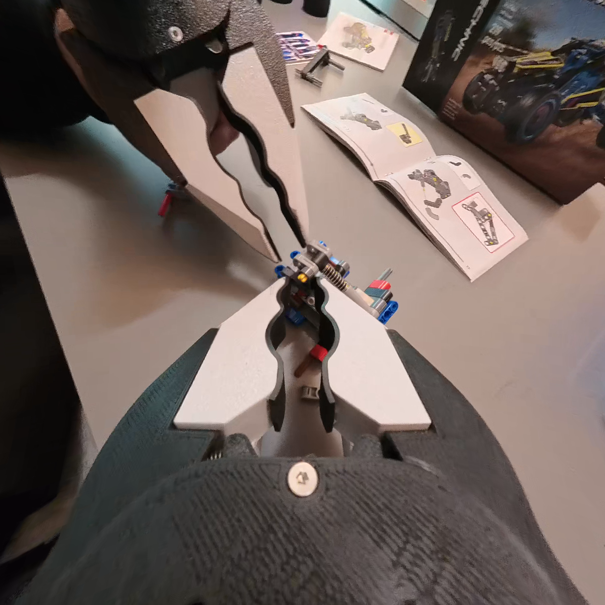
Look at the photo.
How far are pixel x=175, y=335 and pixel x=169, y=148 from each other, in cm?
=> approx 10.6 centimeters
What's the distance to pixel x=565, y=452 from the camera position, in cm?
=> The camera is 17.2 centimeters from pixel x=565, y=452.
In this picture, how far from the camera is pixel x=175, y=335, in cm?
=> Looks like 16.5 centimeters.
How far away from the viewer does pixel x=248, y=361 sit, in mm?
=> Somewhere near 80 millimeters.
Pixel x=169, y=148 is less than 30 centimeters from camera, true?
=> Yes
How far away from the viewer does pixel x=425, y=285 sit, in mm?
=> Estimated at 215 millimeters.
